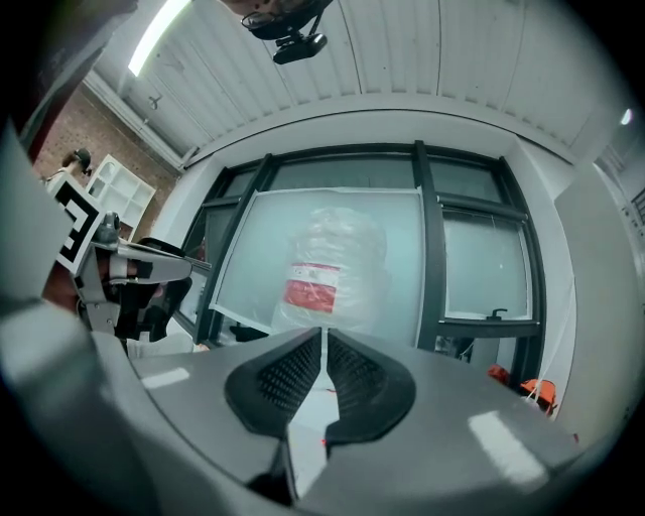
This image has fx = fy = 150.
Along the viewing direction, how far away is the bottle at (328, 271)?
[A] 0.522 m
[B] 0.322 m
B

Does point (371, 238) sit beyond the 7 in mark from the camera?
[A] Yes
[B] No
A

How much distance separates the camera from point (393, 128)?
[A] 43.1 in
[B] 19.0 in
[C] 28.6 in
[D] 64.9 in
A

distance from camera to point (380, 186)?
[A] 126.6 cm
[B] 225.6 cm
A

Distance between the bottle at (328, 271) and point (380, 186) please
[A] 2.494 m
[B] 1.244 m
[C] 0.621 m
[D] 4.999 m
B

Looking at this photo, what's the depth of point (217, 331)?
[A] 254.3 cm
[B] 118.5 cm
B

